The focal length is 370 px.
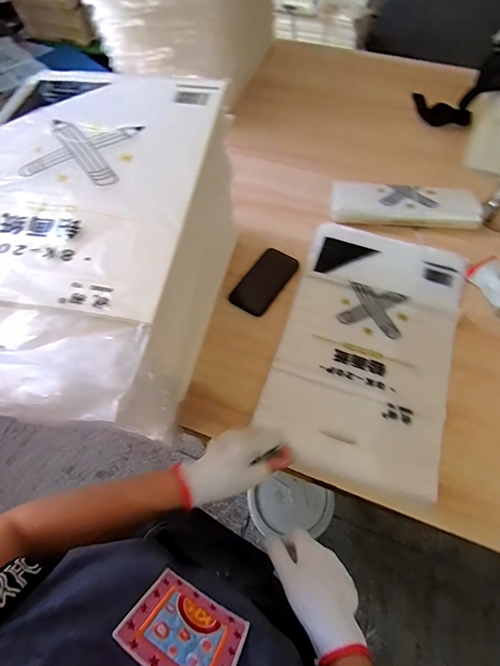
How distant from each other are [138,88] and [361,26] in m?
2.159

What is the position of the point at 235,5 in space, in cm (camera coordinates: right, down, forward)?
(-3.0, -69.0, 77.1)

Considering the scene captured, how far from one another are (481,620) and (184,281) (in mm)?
1369

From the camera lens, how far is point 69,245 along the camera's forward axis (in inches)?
14.12

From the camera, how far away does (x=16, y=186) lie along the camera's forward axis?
39.5 centimetres

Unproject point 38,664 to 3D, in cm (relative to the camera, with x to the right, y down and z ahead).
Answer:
(-11.6, 18.2, 20.1)

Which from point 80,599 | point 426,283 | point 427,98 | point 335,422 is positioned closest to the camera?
point 80,599

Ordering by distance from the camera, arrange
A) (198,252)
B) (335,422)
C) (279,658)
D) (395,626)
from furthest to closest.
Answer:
(395,626) > (335,422) > (198,252) > (279,658)

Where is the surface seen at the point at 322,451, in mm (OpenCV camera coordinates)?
(110, 181, 560)

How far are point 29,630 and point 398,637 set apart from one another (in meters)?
1.267

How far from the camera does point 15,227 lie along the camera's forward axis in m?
0.371

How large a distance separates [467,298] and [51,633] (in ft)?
2.395

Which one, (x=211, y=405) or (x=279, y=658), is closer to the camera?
(x=279, y=658)

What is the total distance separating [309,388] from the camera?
60.7cm

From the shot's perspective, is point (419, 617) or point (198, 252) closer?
point (198, 252)

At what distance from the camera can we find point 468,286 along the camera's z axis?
26.79 inches

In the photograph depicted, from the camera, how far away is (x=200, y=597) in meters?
0.300

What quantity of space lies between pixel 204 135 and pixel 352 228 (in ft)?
1.341

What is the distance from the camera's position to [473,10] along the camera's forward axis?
1715mm

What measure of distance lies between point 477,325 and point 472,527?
1.095ft

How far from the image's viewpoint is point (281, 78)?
0.970 m

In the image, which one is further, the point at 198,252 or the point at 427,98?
the point at 427,98

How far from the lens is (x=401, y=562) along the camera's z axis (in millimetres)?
1153
